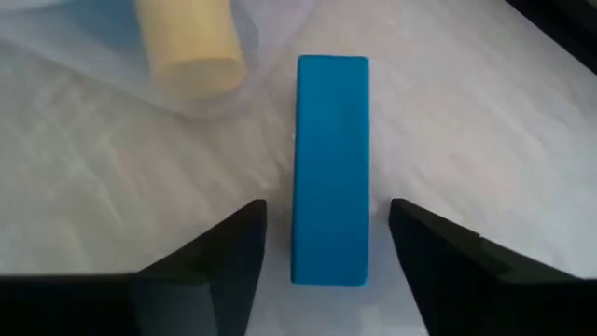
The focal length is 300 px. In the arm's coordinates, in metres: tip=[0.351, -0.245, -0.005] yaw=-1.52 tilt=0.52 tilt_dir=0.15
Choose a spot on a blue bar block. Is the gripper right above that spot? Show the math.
Blue bar block: pixel (331, 168)
Going straight down, the gripper lands at: (327, 220)
Offset right in the image ≈ 0.001 m
Offset up in the image ≈ 0.016 m
Image right, in the arm's axes = (cos(yaw), sin(yaw)) = (cos(-1.52), sin(-1.52)) = (0.051, -0.999)
Image up, in the arm's axes = (-sin(yaw), cos(yaw)) = (0.999, 0.051)
Move = offset right × image right + offset up × image up = 0.001 × (0.051, -0.999) + 0.016 × (0.999, 0.051) = (0.016, 0.000) m
Target = tip + move = (0.351, -0.245) + (0.016, 0.000) = (0.367, -0.245) m
Length of the move = √(0.016² + 0.000²) = 0.016 m
Lined up (within 0.02 m)? 0.016 < 0.02, so yes
